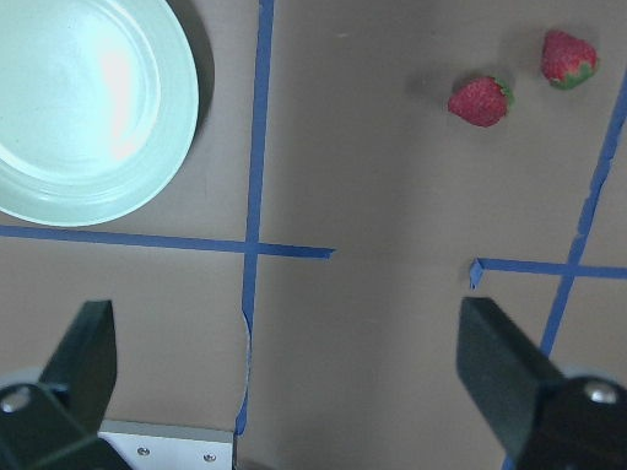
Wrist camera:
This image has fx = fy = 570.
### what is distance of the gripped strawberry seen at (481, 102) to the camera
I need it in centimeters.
Maybe 35.2 centimeters.

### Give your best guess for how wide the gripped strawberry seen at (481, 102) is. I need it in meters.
I'd put it at 0.032 meters.

